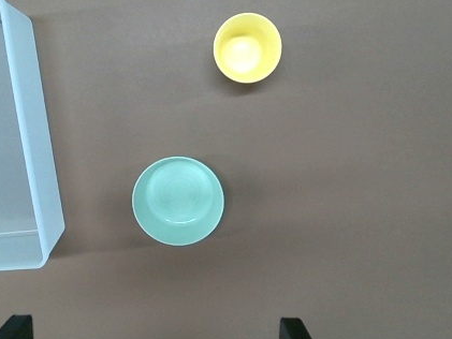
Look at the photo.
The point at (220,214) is 17 mm above the table.
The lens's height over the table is 562 mm.
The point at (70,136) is 0 mm above the table.
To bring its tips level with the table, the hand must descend 415 mm.
